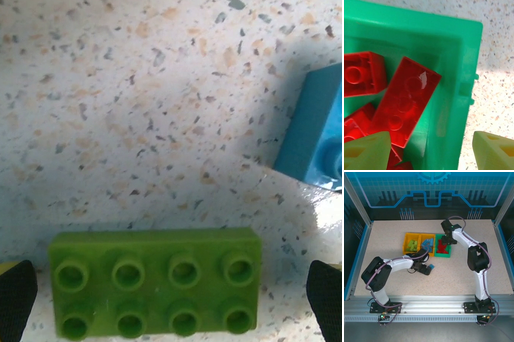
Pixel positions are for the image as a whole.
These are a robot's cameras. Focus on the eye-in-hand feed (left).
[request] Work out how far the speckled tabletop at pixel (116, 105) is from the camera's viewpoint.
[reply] 8.6 centimeters.
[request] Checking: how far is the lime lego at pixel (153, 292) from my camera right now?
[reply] 8.5 centimeters.
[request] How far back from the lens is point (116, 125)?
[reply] 8.7 centimeters.
